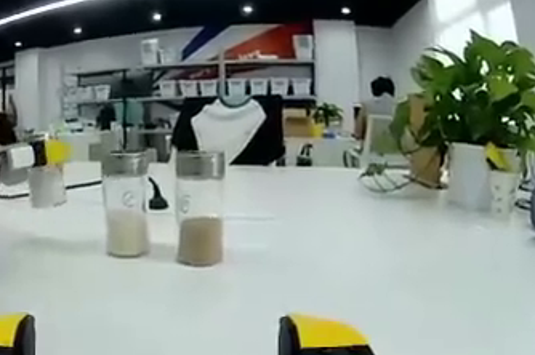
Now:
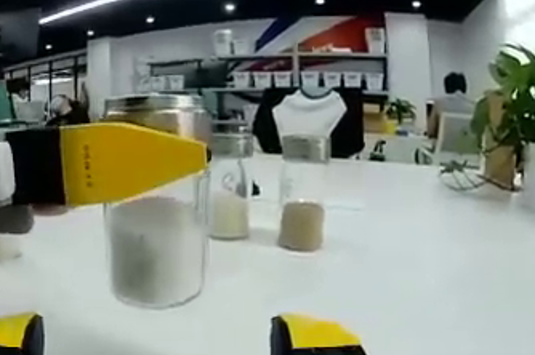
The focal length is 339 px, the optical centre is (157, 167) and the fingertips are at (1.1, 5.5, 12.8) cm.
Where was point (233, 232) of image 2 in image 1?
[131, 249]
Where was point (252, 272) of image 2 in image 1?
[152, 288]
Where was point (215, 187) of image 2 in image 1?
[114, 205]
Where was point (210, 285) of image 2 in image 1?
[110, 303]
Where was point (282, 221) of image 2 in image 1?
[180, 237]
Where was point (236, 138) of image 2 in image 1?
[130, 157]
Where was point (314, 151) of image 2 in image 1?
[207, 167]
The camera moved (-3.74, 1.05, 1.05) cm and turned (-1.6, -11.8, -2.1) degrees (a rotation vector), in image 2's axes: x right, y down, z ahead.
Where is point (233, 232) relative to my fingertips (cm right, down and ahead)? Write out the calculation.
In image 1: (131, 249)
Lens distortion: small
Without the rotation = (131, 249) rotated by (1.6, 11.8, 2.1) degrees = (198, 240)
Parallax in x = 198 - 233 = -35 px
Pixels from centre = 198 - 157 = 41 px
Depth = (focal length * move right - pixels from centre * move ahead) / parallax = (339 * (-3.74) - 41 * 1.05) / (-35) = (-1267.86 - 43.05) / (-35) = -1310.91 / (-35) = 37.5 cm
Right of the camera: about 8.6 cm
Down from the camera: about 7.4 cm
Offset = (right, down, depth) - fingertips = (8.6, 7.4, 37.5) - (1.1, 5.5, 12.8) = (7.5, 1.9, 24.7) cm
If I closed now, would that point be between the fingertips? no
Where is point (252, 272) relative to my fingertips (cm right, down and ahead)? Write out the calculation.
In image 1: (152, 288)
Lens distortion: too large to triangulate
Depth by eye: about 30.0 cm
Right of the camera: about 9.0 cm
Down from the camera: about 9.9 cm
Offset = (right, down, depth) - fingertips = (9.0, 9.9, 30.0) - (1.1, 5.5, 12.8) = (7.9, 4.4, 17.2) cm
If I closed now, would that point be between the fingertips? no
